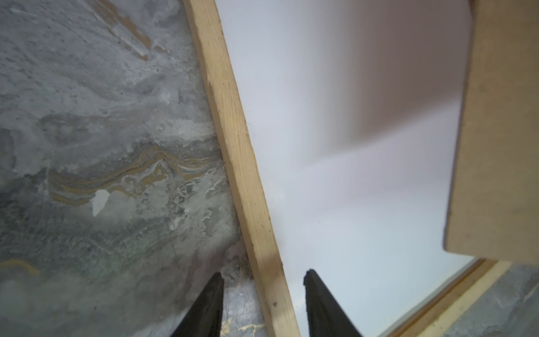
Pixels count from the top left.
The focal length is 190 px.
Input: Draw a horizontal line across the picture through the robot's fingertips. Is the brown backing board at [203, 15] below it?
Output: no
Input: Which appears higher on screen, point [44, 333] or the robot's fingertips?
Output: the robot's fingertips
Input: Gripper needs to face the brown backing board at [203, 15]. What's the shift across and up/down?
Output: 3.1 cm left, then 11.3 cm up
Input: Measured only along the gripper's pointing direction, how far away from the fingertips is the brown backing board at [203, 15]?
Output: 6.5 cm
